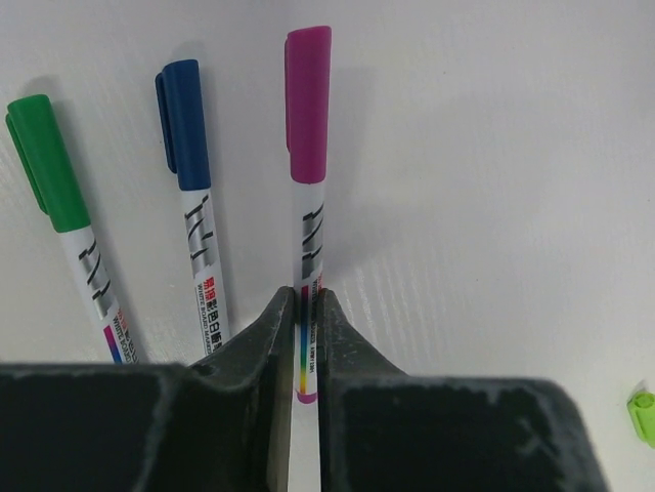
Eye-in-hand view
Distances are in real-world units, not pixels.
Input: Estimate the distance that separates the point at (x=256, y=329) and the point at (x=212, y=319).
Output: 5.4 centimetres.
Input: closer one? the point at (x=562, y=269) / the point at (x=256, y=329)
Output: The point at (x=256, y=329).
Input: In this picture, how far from the camera is the point at (x=616, y=117)?
Output: 18.7 centimetres.
Input: Which object lies further away from the lens, the point at (x=465, y=156) or the point at (x=193, y=242)?
Output: The point at (x=465, y=156).
